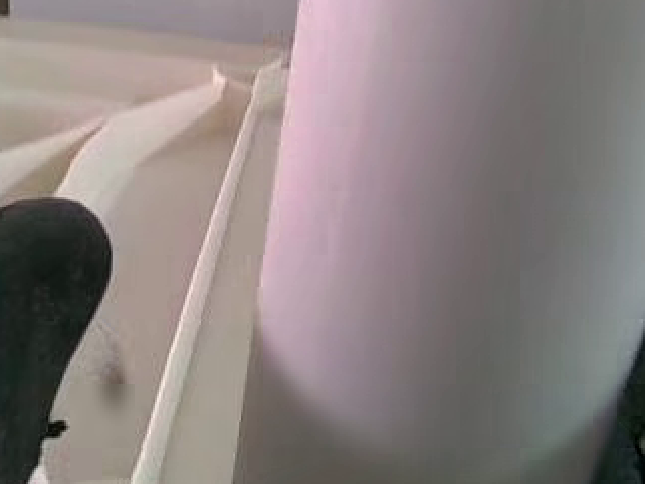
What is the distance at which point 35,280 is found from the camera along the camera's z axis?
79 mm

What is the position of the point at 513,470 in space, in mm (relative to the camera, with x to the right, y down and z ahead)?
(15, 18, 68)

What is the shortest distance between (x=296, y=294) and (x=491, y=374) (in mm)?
17

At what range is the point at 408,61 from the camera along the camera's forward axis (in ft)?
0.182

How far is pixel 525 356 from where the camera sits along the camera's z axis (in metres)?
0.064

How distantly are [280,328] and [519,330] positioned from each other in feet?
0.066

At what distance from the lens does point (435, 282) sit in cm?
6.2

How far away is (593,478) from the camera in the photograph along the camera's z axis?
2.96 inches

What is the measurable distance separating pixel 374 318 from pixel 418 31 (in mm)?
23

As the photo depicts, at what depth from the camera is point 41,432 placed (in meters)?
0.079

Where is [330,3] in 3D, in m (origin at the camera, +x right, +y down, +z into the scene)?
(0.001, -0.018, 0.060)

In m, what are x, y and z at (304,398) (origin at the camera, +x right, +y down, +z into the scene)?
(-0.002, 0.013, 0.071)

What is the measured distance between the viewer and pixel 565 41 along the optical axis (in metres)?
0.052

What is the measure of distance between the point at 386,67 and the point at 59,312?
0.046 m

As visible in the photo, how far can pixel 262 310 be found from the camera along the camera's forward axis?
0.075 metres

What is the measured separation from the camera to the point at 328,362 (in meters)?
0.069
